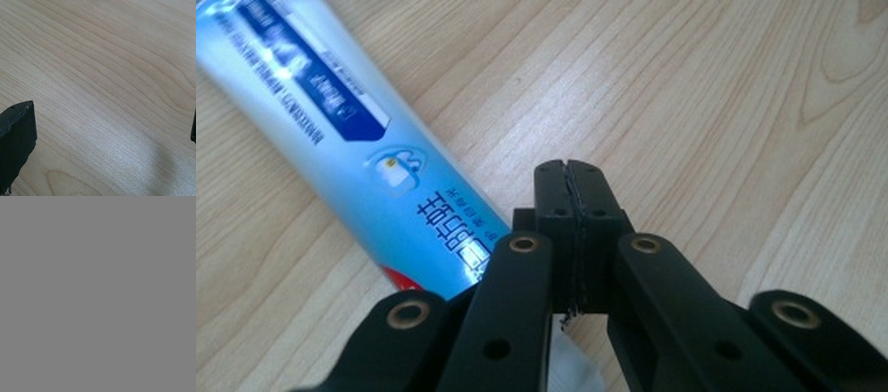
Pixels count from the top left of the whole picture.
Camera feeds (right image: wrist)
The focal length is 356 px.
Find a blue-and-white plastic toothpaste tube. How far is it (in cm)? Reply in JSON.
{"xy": [350, 154], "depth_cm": 10.0}
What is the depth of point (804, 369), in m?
0.049
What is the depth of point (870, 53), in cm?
16.6
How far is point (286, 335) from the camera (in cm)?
11.2
